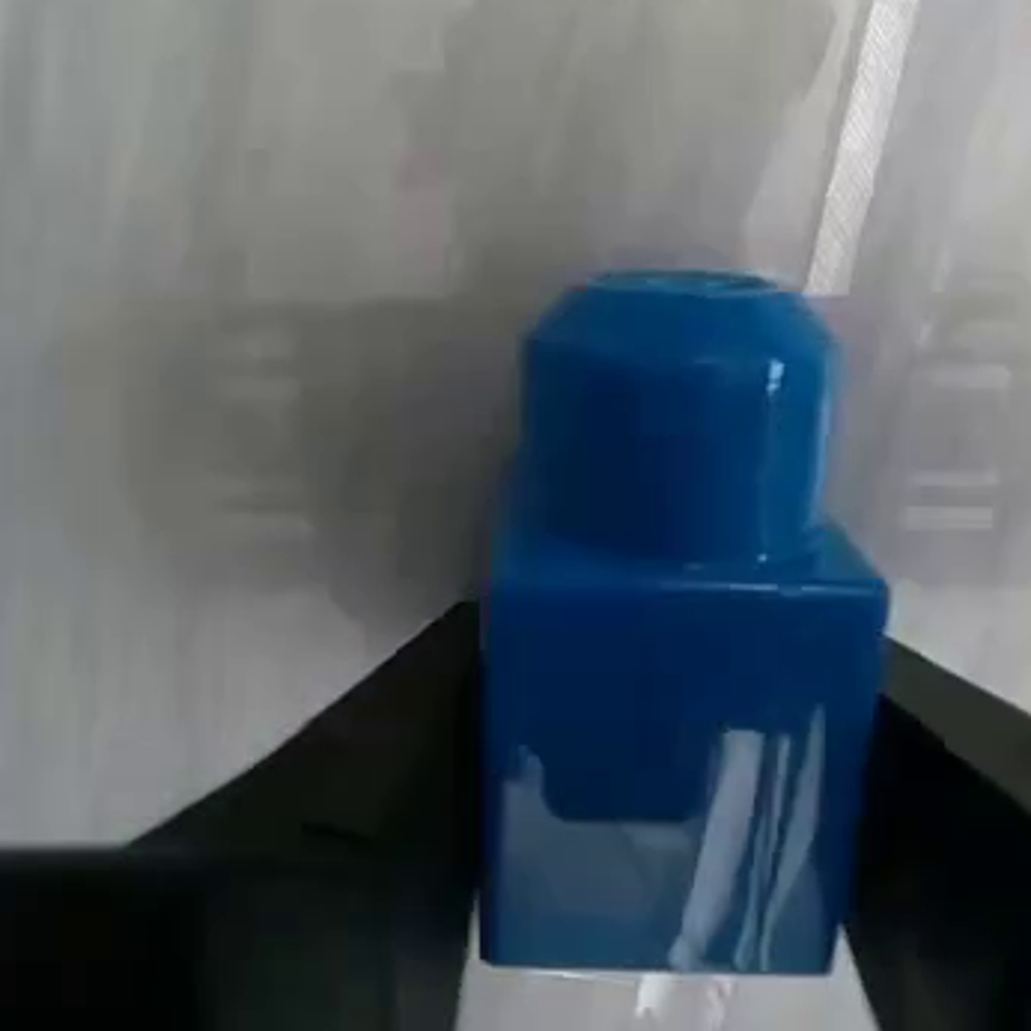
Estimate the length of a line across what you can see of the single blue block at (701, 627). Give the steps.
True span ≈ 3.0 cm
Edge pixels: (483, 623), (883, 631)
Apparent span = sqrt((883 - 483)^2 + (631 - 623)^2) = 400 px
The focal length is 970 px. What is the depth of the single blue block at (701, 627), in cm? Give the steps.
Depth = focal length * true span / apparent span = 970 * 3.0 / 400 = 7.3 cm
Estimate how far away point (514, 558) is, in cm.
7.5
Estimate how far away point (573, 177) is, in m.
0.09
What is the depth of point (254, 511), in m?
0.10
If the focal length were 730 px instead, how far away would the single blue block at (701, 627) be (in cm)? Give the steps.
Depth = focal length * true span / apparent span = 730 * 3.0 / 400 = 5.5 cm
